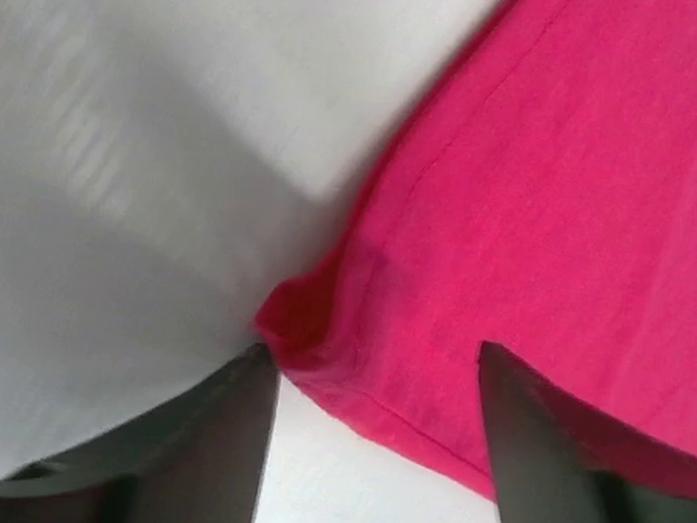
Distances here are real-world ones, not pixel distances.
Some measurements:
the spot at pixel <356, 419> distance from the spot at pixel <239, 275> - 0.060 metres
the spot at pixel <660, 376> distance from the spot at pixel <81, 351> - 0.255 metres
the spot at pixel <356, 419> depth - 0.172 metres
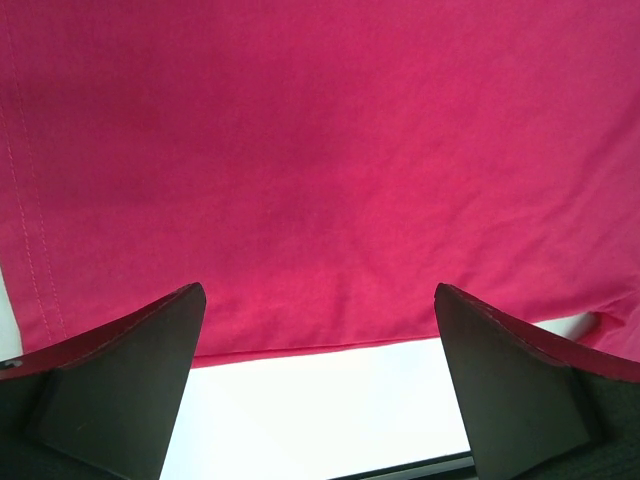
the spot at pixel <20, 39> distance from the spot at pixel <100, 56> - 0.027 metres
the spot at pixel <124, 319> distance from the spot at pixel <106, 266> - 0.101 metres
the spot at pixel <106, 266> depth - 0.194 metres
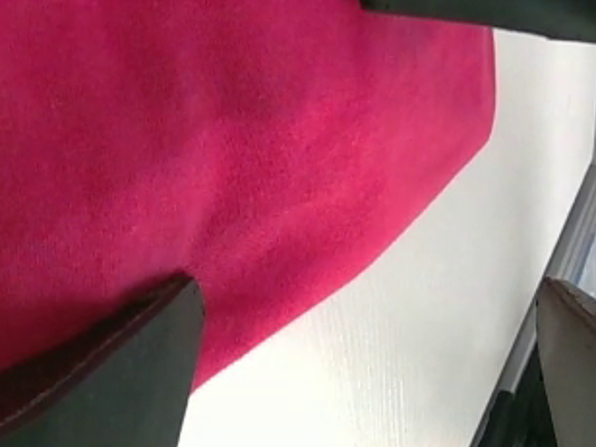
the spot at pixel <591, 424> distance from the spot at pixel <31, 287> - 0.085 metres
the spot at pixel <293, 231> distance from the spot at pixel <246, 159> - 0.025 metres
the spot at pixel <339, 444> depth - 0.241 metres
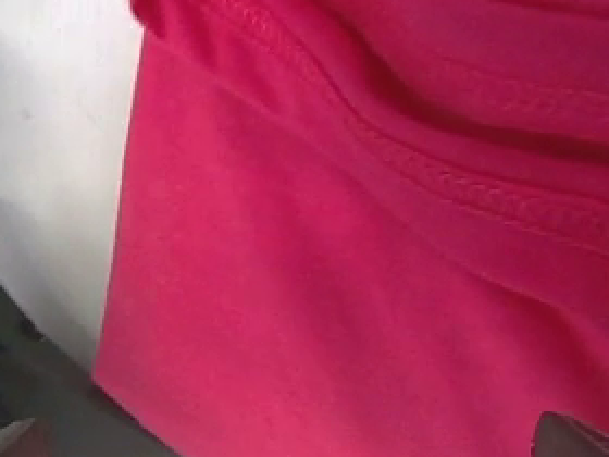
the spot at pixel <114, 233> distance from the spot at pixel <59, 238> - 0.026 metres
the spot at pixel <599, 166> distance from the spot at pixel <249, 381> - 0.113 metres
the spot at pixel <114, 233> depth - 0.265 metres
